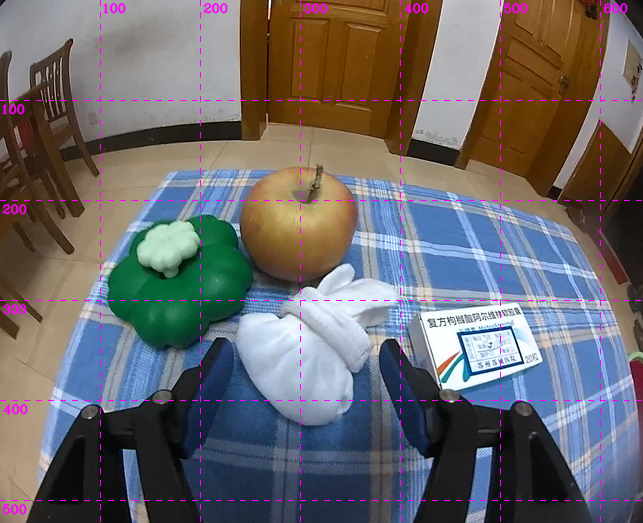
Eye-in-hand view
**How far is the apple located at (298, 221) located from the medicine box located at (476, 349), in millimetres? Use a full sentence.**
As the crow flies, the apple located at (298, 221) to the medicine box located at (476, 349) is 121mm.

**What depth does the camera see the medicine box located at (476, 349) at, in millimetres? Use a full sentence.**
The range from the camera to the medicine box located at (476, 349) is 129mm.

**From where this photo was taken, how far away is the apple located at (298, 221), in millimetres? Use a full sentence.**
The z-distance from the camera to the apple located at (298, 221) is 135mm.

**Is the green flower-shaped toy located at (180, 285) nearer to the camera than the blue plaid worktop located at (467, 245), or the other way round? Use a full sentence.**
Between the blue plaid worktop located at (467, 245) and the green flower-shaped toy located at (180, 285), the one more in the foreground is the green flower-shaped toy.

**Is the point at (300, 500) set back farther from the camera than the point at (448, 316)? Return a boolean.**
False

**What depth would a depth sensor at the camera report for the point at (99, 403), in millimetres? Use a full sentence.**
In camera coordinates, the point at (99, 403) has a depth of 99mm.

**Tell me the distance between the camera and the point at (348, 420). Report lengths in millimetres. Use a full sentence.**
From where the picture was taken, the point at (348, 420) is about 119mm away.

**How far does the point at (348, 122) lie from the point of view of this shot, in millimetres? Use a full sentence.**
The z-distance from the camera to the point at (348, 122) is 1588mm.

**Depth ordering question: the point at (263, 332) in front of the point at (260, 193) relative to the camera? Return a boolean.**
True

